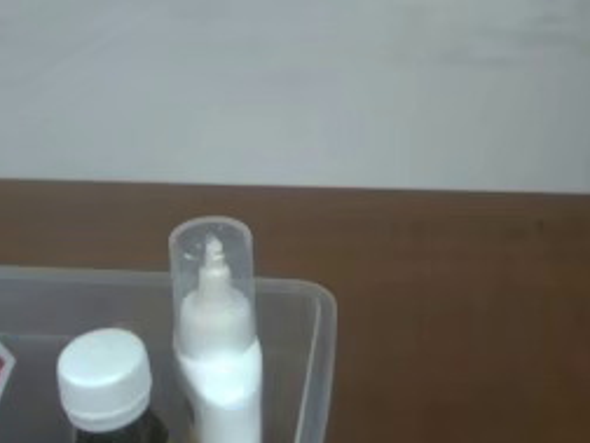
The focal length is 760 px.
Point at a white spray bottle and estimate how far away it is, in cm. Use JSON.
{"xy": [216, 343], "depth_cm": 27.5}
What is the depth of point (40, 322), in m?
0.350
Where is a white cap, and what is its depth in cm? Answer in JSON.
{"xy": [101, 362], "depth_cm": 25.7}
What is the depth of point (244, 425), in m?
0.276
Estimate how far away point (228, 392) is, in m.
0.272
